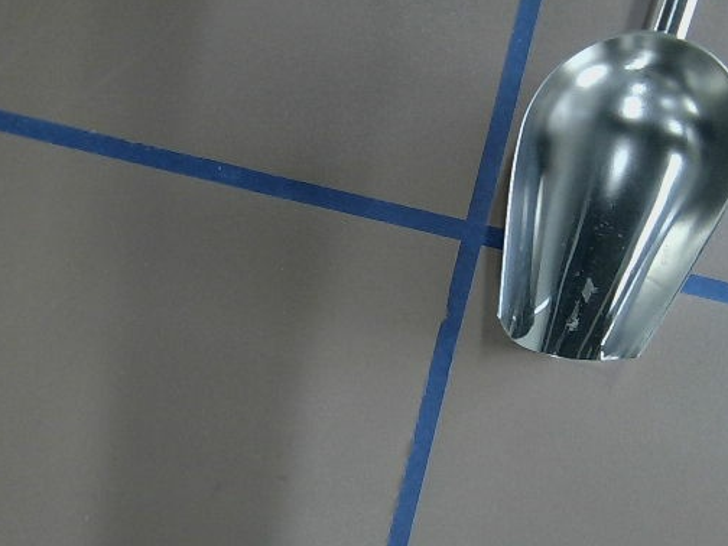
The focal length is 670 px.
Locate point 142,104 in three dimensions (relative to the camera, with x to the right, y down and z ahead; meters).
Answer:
(-0.105, -0.080, 0.324)

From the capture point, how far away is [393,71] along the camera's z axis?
1.053ft

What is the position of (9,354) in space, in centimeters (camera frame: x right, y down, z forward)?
(-17.1, 4.0, 32.8)

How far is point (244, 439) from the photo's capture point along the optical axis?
0.33 m

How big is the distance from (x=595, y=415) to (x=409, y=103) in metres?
0.18

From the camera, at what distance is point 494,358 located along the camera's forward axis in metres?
0.32

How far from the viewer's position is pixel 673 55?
0.919 feet

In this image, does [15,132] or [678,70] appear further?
[15,132]

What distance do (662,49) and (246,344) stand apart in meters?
0.23

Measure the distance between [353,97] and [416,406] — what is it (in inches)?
5.99

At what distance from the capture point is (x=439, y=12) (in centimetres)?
32.0

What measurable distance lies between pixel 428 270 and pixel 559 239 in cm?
6.3

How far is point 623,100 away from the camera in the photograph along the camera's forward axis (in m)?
0.29

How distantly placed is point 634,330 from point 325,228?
0.15 m

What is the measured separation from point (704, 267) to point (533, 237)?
9.0cm

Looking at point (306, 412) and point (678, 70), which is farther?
point (306, 412)

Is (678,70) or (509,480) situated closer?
(678,70)

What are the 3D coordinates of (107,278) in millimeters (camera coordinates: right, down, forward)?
(-123, 3, 326)

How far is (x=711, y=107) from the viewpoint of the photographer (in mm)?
282

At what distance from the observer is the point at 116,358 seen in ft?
1.07

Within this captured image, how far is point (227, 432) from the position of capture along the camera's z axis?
0.33 m
